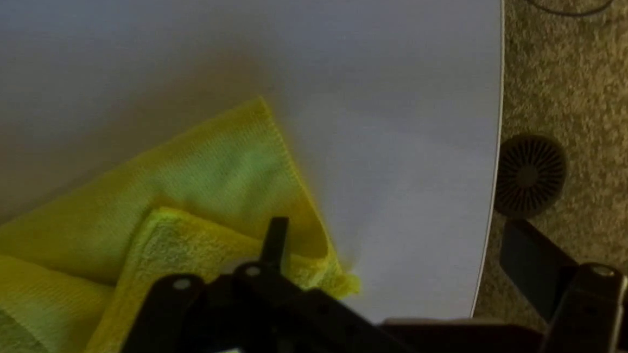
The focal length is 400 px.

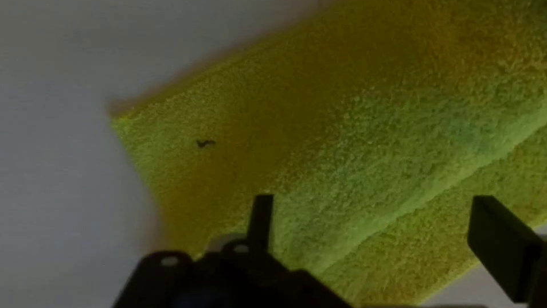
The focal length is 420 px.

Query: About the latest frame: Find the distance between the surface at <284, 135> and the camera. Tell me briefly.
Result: That's 20.8 cm.
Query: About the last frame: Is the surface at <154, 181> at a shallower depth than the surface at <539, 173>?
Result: nope
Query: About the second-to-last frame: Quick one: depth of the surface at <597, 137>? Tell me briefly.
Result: 100.5 cm or so.
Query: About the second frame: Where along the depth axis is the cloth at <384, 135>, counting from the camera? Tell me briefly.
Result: Its depth is about 19.7 cm.
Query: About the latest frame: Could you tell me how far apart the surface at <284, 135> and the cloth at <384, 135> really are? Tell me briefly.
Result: 4.9 cm or so.
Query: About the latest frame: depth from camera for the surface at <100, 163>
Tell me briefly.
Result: The depth is 23.5 cm.
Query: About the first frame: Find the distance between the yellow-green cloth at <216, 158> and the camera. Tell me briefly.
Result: 19.1 cm or so.
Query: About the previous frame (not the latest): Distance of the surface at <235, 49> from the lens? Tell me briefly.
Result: Estimated at 18.8 cm.
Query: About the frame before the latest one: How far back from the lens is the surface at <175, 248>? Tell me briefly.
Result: It's about 18.8 cm away.
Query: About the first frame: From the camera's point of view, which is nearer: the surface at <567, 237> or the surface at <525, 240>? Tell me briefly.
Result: The surface at <525, 240>.
